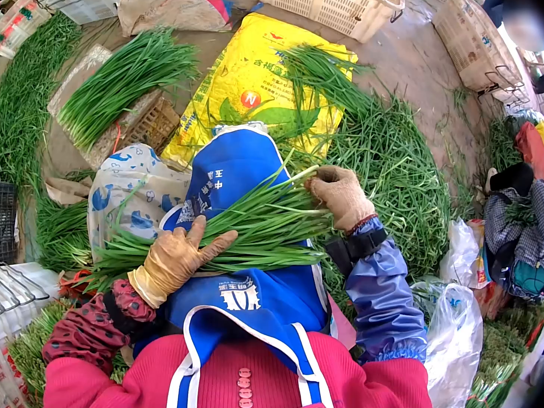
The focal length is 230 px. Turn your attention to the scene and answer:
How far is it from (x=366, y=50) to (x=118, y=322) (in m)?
1.388

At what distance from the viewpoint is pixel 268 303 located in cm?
28.6

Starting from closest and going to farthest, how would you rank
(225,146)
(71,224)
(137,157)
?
(225,146) < (137,157) < (71,224)

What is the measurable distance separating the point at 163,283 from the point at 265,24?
1.074 m

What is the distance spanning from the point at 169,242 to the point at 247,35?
95.5cm

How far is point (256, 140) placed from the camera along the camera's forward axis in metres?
0.398

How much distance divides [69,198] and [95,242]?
606 millimetres

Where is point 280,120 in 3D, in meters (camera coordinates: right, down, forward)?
(0.037, -0.314, 0.825)

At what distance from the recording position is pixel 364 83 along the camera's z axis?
871 millimetres

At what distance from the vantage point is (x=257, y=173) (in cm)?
38.2

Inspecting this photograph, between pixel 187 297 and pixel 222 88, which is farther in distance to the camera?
pixel 222 88

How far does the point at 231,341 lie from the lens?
0.205 m

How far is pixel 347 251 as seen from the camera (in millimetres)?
349

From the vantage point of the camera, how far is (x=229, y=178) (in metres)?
0.376

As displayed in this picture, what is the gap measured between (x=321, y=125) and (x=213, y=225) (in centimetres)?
63.1

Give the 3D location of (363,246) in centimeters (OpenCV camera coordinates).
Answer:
(14.2, 6.4, 32.8)

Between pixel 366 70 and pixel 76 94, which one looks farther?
pixel 366 70

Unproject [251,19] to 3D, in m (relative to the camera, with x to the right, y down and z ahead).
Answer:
(-0.054, -0.827, 0.782)

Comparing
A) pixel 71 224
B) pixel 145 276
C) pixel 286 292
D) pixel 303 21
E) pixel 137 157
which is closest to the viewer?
pixel 145 276

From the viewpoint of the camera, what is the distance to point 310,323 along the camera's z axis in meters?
0.294

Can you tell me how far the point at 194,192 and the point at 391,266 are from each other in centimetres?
42.4

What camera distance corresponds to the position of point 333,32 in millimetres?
885

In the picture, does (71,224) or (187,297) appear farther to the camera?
(71,224)
